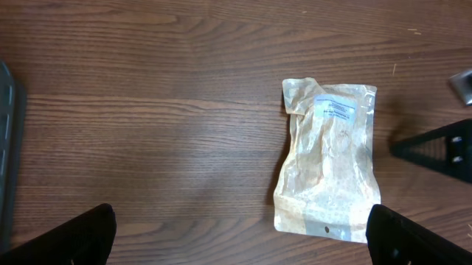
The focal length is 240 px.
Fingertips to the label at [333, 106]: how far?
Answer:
11.1 inches
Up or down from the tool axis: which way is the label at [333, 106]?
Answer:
down
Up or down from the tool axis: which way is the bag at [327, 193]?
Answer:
down
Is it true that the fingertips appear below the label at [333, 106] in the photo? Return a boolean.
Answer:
true
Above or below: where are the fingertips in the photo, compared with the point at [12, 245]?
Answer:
above
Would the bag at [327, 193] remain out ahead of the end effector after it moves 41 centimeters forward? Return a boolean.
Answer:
false
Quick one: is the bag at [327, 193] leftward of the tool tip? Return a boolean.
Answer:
false
